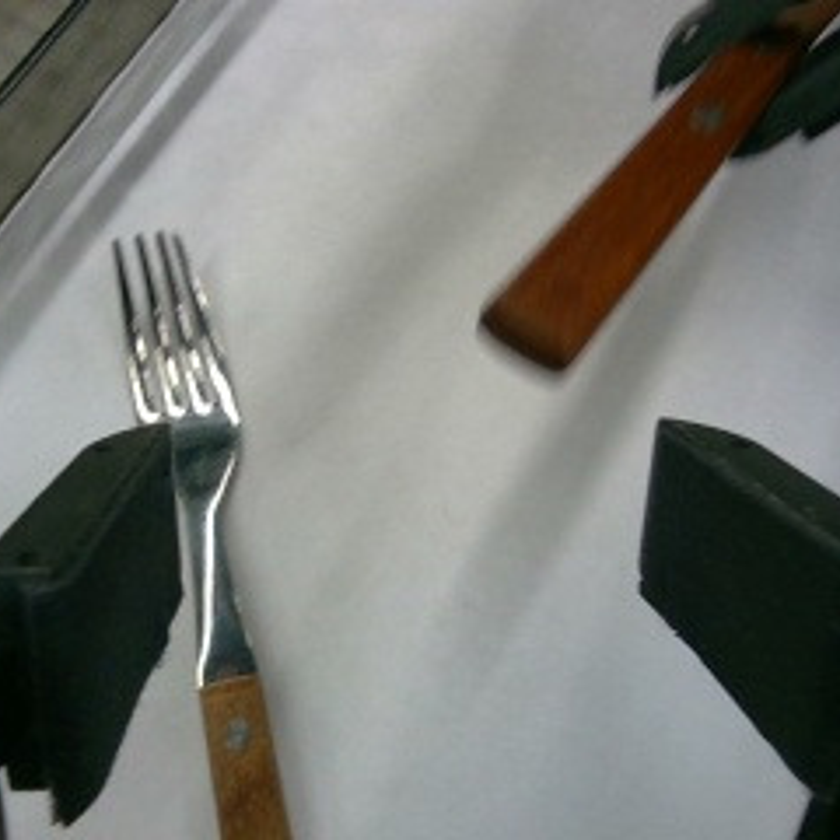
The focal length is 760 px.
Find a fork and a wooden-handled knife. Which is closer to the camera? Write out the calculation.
Fork: pixel (176, 348), depth: about 19.3 cm
Wooden-handled knife: pixel (547, 313), depth: about 12.0 cm
Compare the depths: 12.0 < 19.3
Closer: wooden-handled knife
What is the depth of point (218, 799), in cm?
15.5
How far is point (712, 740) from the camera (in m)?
0.174
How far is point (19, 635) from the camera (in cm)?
6.6
